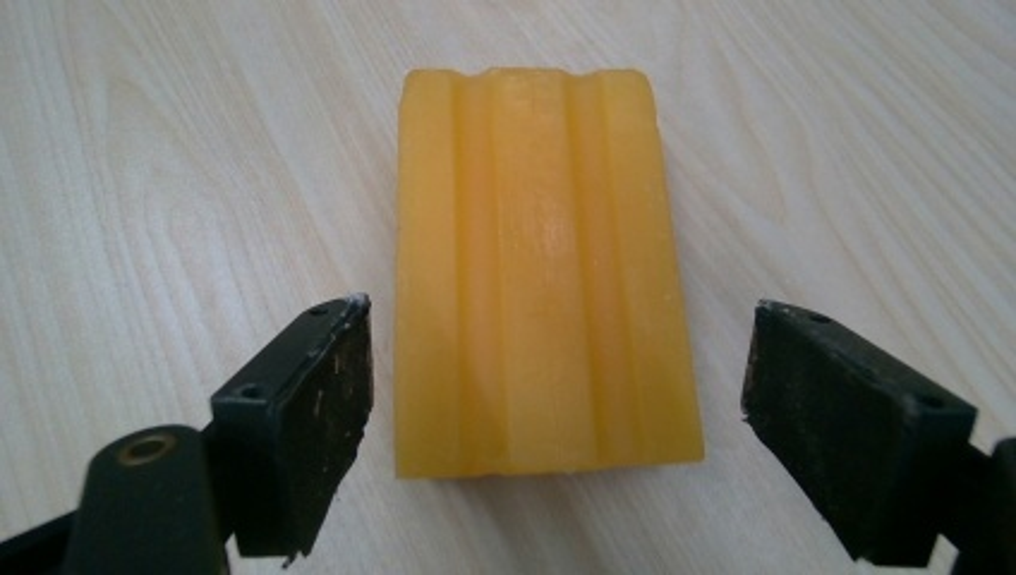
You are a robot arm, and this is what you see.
- Estimate the actual length of the yellow-orange ridged soap bar. Answer in millimeters.
- 106mm
- For my lab report, what is the width of the yellow-orange ridged soap bar in millimeters?
- 70mm
